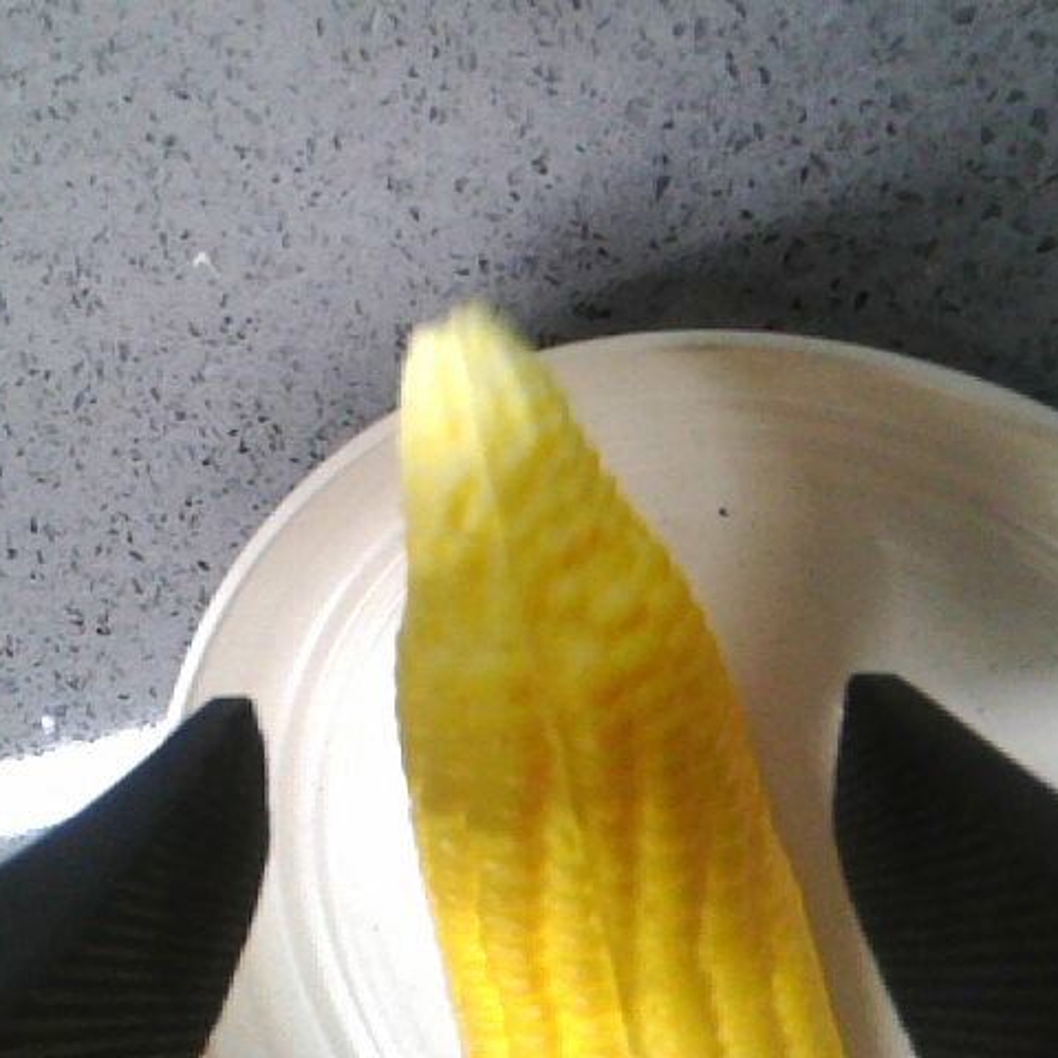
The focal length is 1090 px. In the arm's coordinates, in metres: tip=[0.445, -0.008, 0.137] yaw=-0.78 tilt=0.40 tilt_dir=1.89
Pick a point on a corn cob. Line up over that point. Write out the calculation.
Corn cob: at (576, 772)
Spot straight below the gripper: (574, 730)
Gap right in the picture ~ 0.000 m
Gap up in the picture ~ -0.006 m
Picture right, in the arm's axes = (cos(yaw), sin(yaw)) = (cos(-0.78), sin(-0.78)) = (0.711, -0.703)
Picture up, in the arm's axes = (-sin(yaw), cos(yaw)) = (0.703, 0.711)
Move = gap right * picture right + gap up * picture up = 0.000 * (0.711, -0.703) + (-0.006) * (0.703, 0.711) = (-0.004, -0.004) m
Target = tip + move = (0.445, -0.008) + (-0.004, -0.004) = (0.441, -0.012) m
Distance to move = sqrt((-0.004)**2 + (-0.004)**2) = 0.006 m
Already lined up (within 0.02 m)? 0.006 < 0.02, so yes
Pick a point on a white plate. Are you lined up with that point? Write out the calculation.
White plate: at (929, 486)
Spot straight below the gripper: (574, 730)
Gap right in the picture ~ 0.036 m
Gap up in the picture ~ 0.023 m
Picture right, in the arm's axes = (cos(yaw), sin(yaw)) = (cos(-0.78), sin(-0.78)) = (0.711, -0.703)
Picture up, in the arm's axes = (-sin(yaw), cos(yaw)) = (0.703, 0.711)
Move = gap right * picture right + gap up * picture up = 0.036 * (0.711, -0.703) + 0.023 * (0.703, 0.711) = (0.042, -0.009) m
Target = tip + move = (0.445, -0.008) + (0.042, -0.009) = (0.487, -0.017) m
Distance to move = sqrt(0.042**2 + (-0.009)**2) = 0.043 m
Lined up (within 0.02 m)? 0.043 >= 0.02, so no
